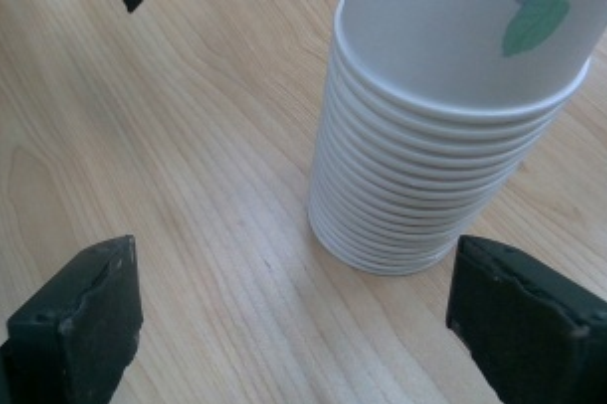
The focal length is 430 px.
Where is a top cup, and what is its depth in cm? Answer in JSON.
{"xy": [478, 60], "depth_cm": 10.0}
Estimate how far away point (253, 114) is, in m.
0.242
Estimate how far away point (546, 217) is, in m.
0.206
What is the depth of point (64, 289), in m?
0.072
